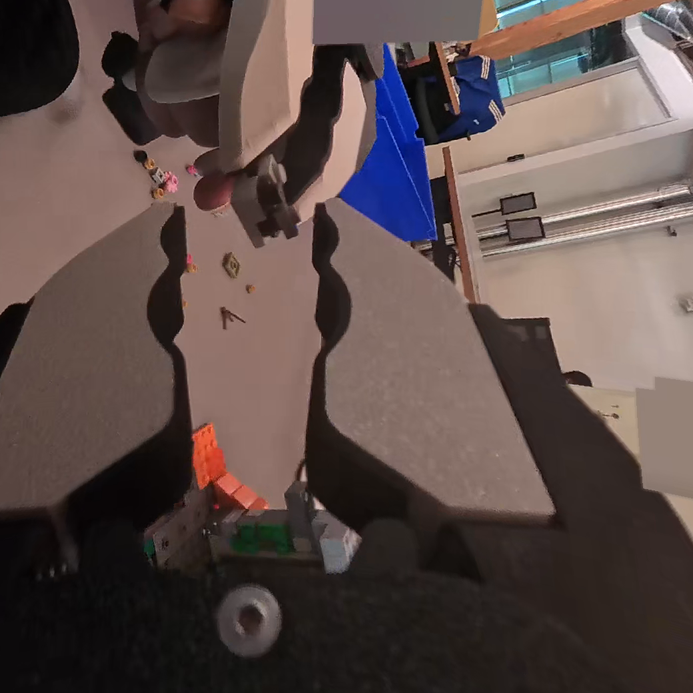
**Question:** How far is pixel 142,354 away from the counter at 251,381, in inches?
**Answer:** 13.9

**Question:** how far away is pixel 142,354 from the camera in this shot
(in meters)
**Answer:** 0.080

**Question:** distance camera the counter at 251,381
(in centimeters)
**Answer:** 42.8

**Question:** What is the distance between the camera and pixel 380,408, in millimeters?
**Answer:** 80

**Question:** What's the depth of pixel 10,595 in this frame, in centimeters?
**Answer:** 5.2

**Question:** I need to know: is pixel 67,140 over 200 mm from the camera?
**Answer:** yes

